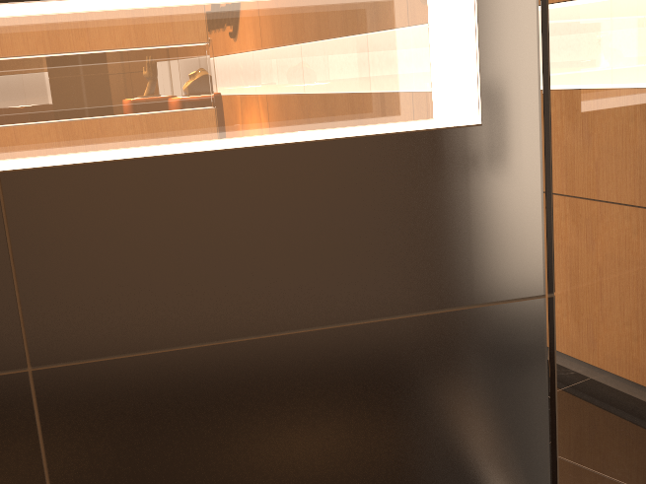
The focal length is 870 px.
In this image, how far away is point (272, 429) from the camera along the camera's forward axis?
246cm

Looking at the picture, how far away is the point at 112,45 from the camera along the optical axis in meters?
2.20

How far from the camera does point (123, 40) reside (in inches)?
86.6

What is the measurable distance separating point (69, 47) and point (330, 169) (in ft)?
2.40

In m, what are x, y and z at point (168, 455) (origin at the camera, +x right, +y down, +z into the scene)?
(-0.43, 0.59, 2.41)

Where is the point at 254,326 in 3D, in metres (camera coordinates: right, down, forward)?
(-0.19, 0.23, 2.39)

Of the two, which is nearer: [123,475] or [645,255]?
[645,255]

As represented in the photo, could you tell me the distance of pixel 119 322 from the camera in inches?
91.1

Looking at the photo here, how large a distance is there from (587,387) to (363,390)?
0.63m

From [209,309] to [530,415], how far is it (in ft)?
3.38

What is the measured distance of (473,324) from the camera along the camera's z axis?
2535 mm

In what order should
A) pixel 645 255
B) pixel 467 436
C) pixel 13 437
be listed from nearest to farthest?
1. pixel 645 255
2. pixel 13 437
3. pixel 467 436

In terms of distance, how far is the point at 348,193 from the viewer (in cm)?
239

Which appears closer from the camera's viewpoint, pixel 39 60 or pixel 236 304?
pixel 39 60

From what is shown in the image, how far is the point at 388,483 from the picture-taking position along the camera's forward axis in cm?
257

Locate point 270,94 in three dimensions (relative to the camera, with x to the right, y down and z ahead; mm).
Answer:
(-137, -386, 2300)

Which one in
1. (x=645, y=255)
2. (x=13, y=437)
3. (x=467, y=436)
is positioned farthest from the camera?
(x=467, y=436)

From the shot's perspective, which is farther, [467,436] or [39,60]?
[467,436]

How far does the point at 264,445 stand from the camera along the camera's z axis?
246cm

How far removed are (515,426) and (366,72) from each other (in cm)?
114

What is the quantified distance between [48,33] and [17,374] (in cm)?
87

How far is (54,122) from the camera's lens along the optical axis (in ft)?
7.21

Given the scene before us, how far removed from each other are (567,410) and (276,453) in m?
0.86
